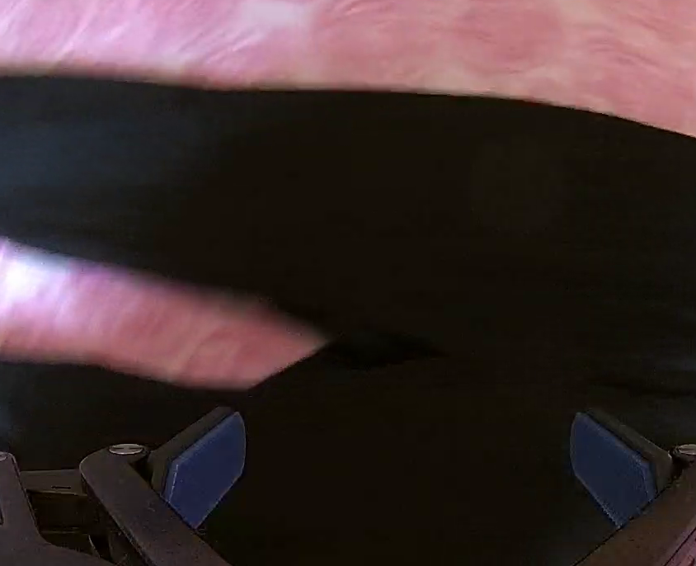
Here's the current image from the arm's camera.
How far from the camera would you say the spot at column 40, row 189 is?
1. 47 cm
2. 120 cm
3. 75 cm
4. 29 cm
1

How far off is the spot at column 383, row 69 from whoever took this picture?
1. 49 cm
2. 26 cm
1

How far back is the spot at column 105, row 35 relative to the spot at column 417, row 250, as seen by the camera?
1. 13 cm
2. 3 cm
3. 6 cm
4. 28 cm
1

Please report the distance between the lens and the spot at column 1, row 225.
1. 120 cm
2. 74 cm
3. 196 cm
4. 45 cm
4

